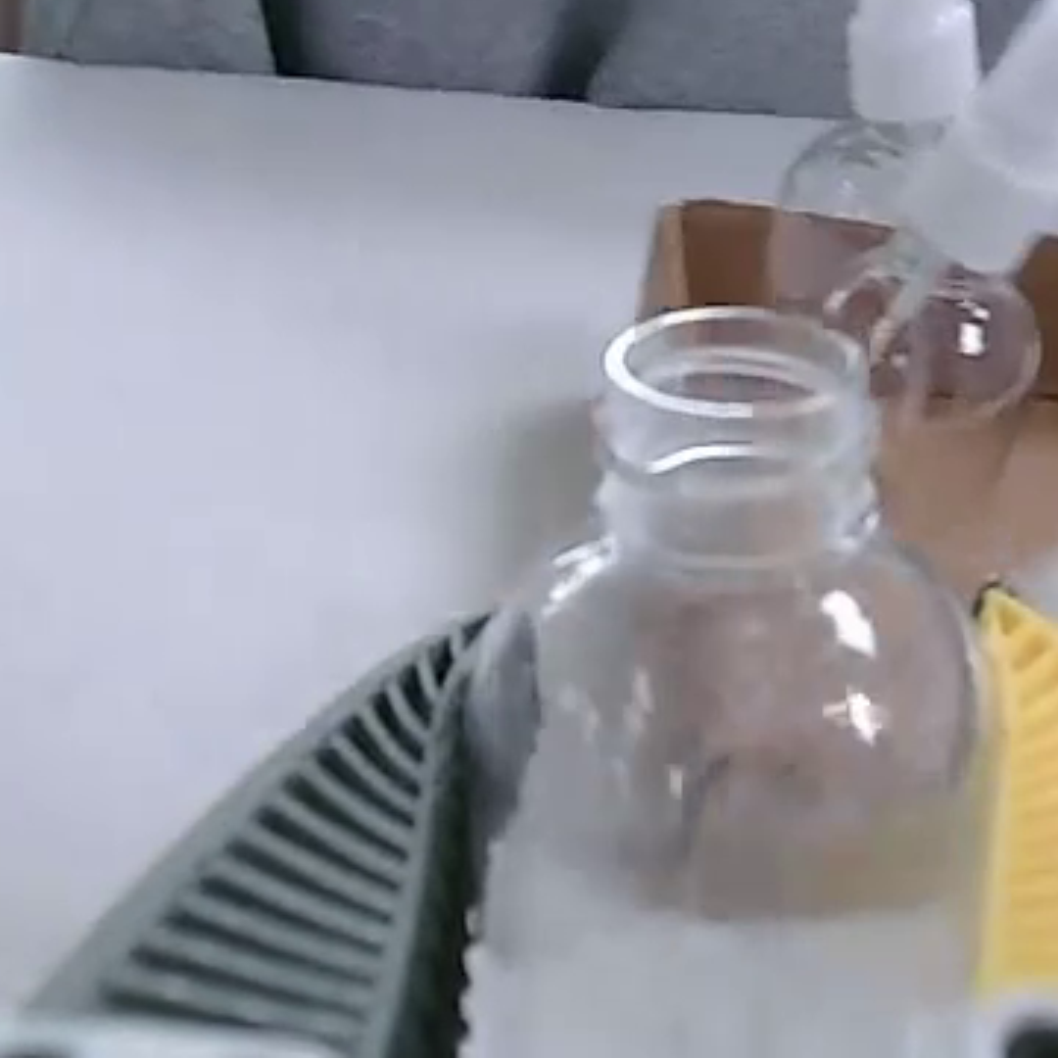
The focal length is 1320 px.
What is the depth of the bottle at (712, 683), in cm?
12.8
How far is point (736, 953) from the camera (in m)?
0.12
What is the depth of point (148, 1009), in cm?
9.4
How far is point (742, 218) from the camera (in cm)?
30.5
